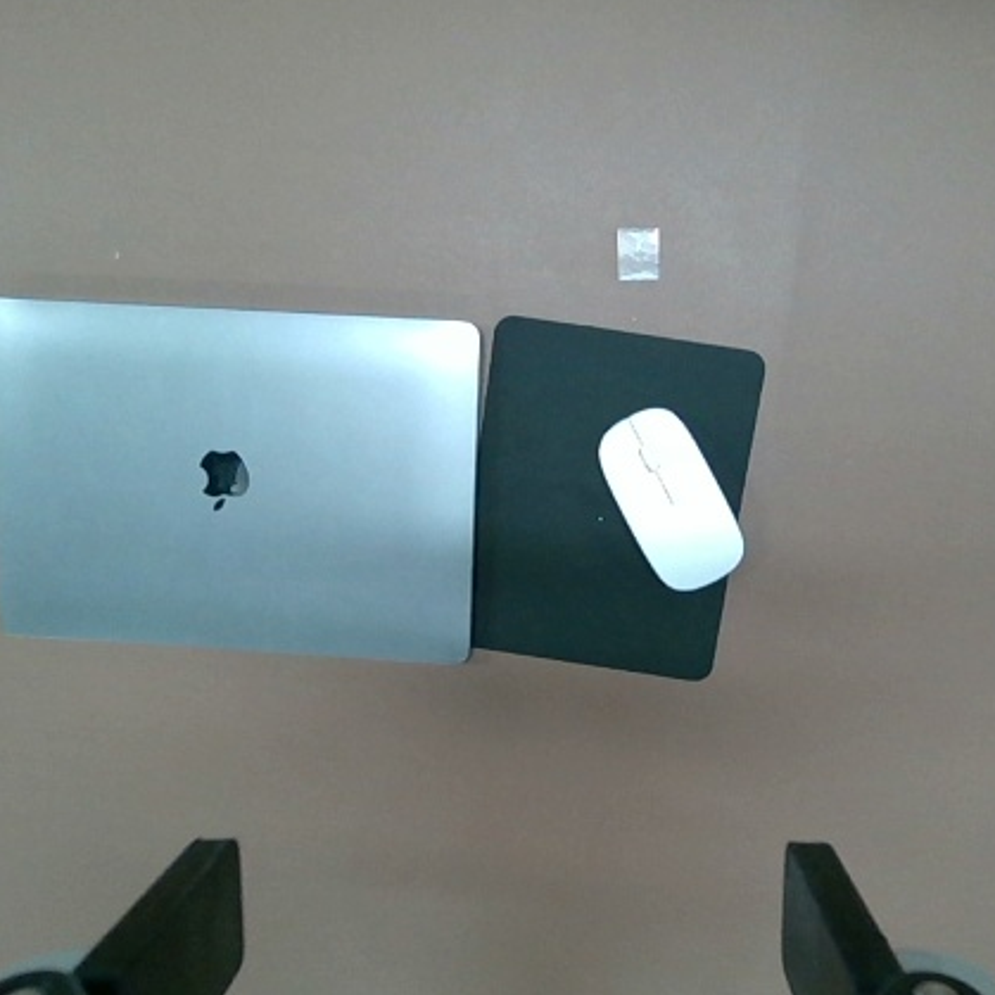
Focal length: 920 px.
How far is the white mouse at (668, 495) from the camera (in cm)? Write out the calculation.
Real size ≈ 10.8 cm
Opposite edges: (630, 418), (711, 581)
Apparent size = √((711 - 630)² + (581 - 418)²) = 182 px
Distance = focal length · real size / apparent size = 920 · 10.8 / 182 = 54.6 cm
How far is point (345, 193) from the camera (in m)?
0.542
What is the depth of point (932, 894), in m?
0.600
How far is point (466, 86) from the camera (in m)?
0.529
